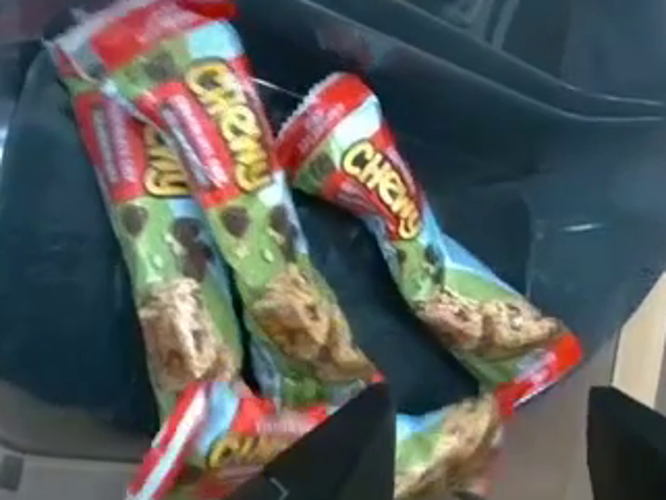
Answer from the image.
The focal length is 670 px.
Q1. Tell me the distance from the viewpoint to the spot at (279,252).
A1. 18.1cm

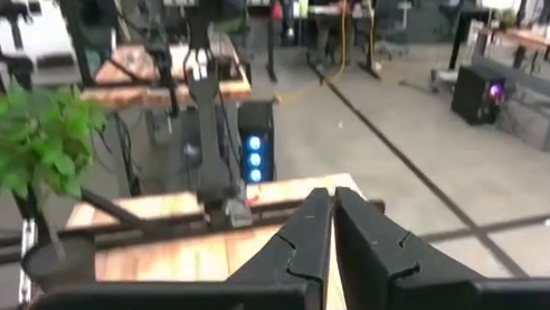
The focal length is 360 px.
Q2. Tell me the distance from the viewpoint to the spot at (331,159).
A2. 285.3cm

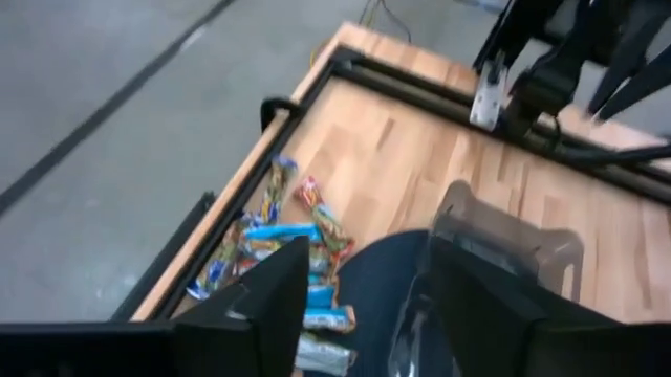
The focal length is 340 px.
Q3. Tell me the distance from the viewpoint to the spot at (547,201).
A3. 58.5cm

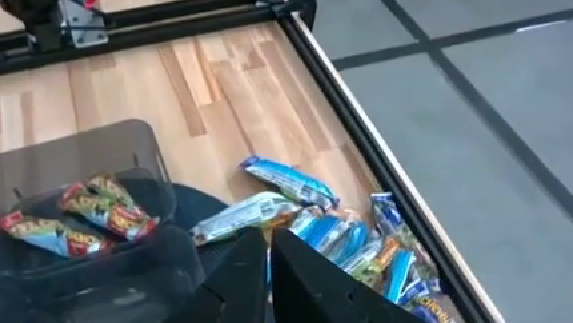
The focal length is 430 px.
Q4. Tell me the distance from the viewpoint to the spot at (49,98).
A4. 58.9cm

